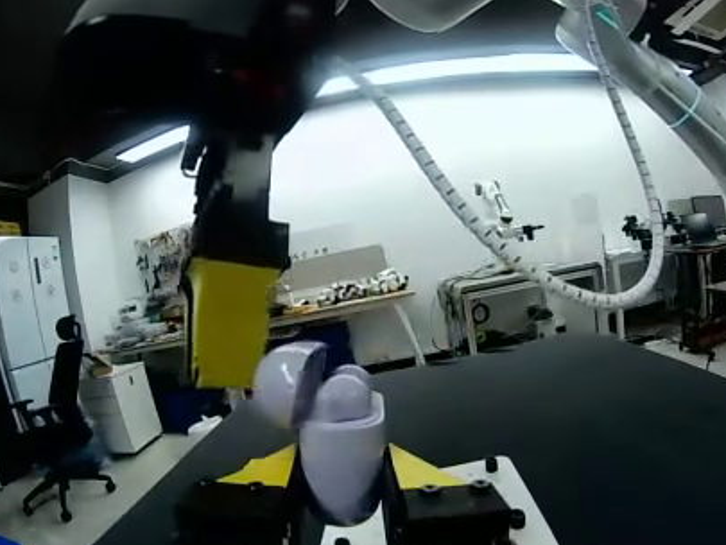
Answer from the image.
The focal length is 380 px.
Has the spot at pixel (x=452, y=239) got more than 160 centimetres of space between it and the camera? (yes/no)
Yes
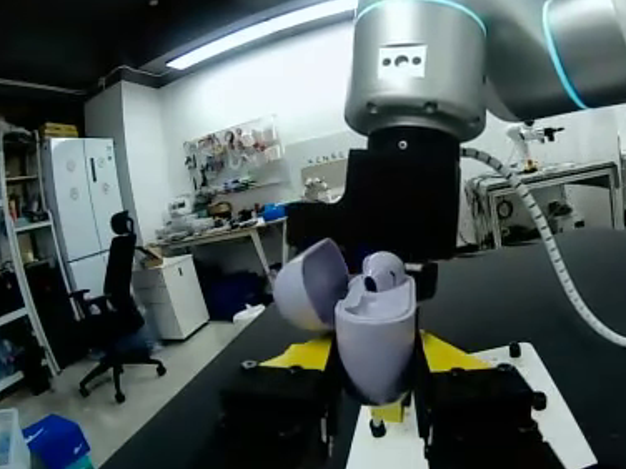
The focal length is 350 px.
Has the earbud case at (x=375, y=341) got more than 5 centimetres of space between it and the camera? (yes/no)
Yes
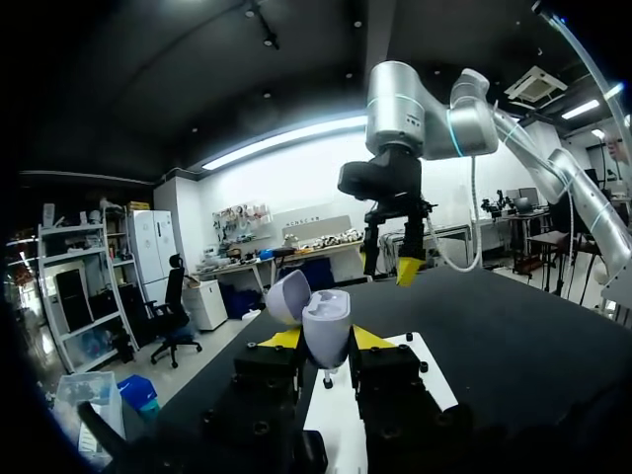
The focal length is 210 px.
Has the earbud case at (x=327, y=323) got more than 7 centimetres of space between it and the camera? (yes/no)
Yes
